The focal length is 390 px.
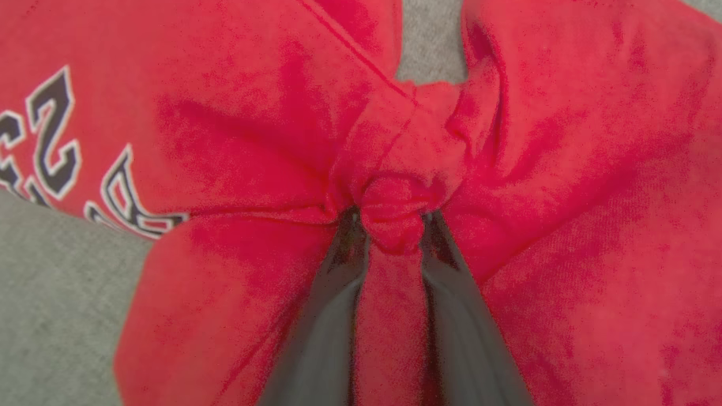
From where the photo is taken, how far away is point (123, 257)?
122 millimetres

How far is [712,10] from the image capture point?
0.406ft

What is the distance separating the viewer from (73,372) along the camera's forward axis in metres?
0.123

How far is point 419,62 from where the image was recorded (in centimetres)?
12.6

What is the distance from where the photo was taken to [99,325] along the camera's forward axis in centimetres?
12.3

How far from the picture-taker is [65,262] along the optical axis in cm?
12.7

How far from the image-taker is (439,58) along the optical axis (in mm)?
126

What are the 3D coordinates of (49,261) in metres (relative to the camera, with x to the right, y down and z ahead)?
(-0.096, 0.018, 0.127)

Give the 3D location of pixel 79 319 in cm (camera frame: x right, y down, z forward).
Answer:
(-8.5, 3.5, 12.5)

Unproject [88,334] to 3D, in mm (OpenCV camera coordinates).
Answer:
(-82, 40, 124)

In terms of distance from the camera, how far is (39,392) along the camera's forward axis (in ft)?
0.405

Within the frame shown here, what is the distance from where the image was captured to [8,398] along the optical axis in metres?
0.123
